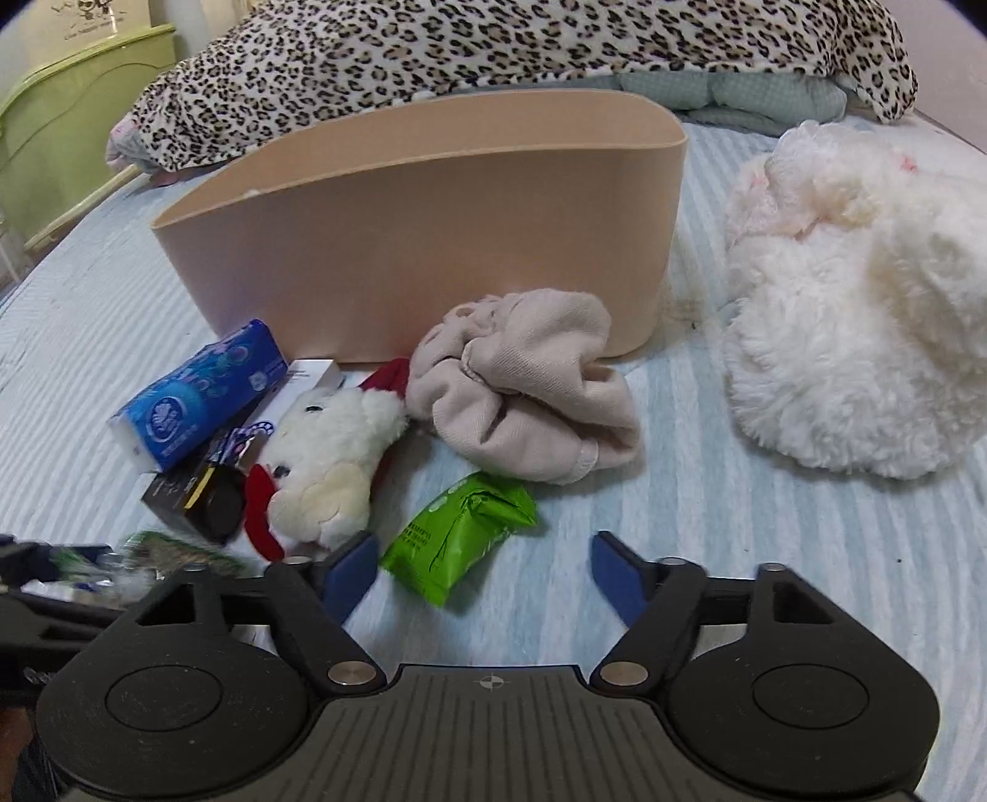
How much distance separates the camera from the green packet? Answer in cm. Return JSON.
=> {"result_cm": 15.9}
which is nearer, the large white fluffy plush or the leopard-print blanket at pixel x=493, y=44
Return JSON.
=> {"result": "large white fluffy plush"}
I'd like to know the distance between the green packet at pixel x=463, y=537 and the large white fluffy plush at pixel x=864, y=321. Answer in cm. Return JSON.
=> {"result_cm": 18.5}
Quick question, how long is the green packet? Answer in cm. Return JSON.
=> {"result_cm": 5.9}
If I'm looking through this camera, how far away is the tan bin? Answer in cm. Return JSON.
=> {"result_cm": 17.1}
